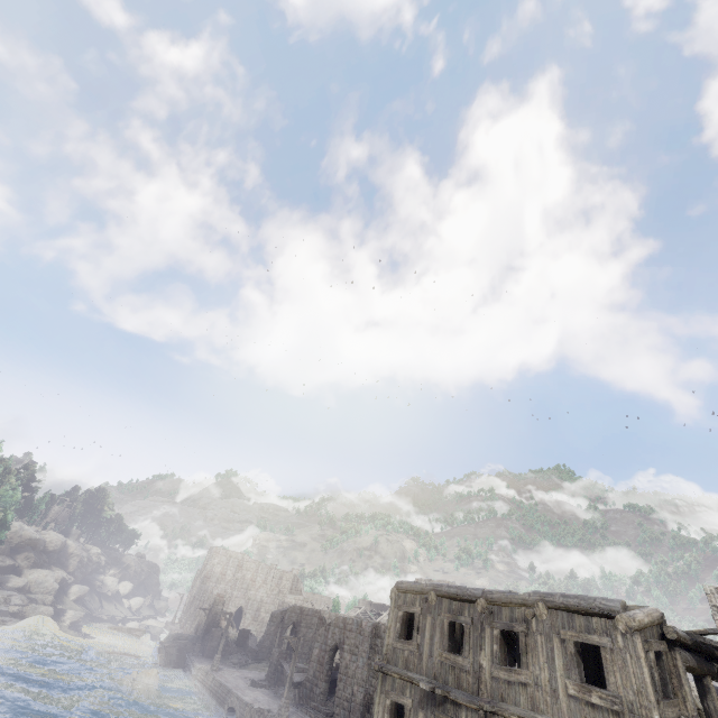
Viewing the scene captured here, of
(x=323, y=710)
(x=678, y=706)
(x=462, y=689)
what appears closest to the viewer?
(x=678, y=706)

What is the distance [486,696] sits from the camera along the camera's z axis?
11.1 m

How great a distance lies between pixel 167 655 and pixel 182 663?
6.69 feet

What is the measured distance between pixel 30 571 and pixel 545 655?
105230mm

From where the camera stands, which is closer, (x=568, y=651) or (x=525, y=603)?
(x=568, y=651)

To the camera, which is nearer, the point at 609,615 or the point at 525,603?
the point at 609,615

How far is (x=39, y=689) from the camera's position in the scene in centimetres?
2867

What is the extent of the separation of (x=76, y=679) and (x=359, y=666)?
26.6 metres

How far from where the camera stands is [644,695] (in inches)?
339

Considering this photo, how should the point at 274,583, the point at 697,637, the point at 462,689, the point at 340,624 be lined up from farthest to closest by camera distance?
the point at 274,583
the point at 340,624
the point at 462,689
the point at 697,637

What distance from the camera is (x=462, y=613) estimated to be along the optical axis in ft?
42.7

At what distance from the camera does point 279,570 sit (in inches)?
3073

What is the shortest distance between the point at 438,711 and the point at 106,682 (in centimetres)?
3664

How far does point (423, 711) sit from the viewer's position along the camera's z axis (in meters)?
12.2

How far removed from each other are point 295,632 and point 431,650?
4706 centimetres

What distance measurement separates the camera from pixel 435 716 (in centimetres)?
1178

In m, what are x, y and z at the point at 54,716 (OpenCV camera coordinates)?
(-20.73, 24.32, 24.44)

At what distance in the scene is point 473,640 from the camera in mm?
12211

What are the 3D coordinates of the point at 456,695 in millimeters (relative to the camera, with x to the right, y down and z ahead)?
(3142, 10880, 11625)

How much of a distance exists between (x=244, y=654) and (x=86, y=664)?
16.8m

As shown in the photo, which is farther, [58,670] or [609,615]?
[58,670]

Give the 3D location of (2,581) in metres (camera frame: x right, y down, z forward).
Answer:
(-69.02, 43.15, 69.56)

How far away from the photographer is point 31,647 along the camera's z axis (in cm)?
3856
